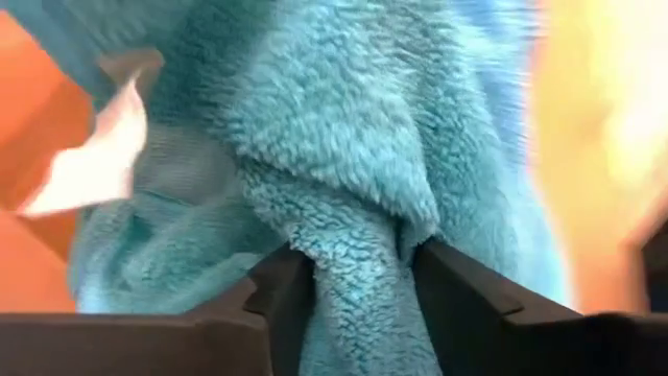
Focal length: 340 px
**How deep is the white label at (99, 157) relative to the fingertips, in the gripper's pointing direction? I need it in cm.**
0.8

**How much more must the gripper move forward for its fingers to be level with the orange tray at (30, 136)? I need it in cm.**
0.7

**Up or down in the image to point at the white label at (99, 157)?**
up

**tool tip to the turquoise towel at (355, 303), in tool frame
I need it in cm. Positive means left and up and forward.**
[+0.5, -0.1, -2.5]

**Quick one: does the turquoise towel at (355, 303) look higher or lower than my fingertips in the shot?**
lower

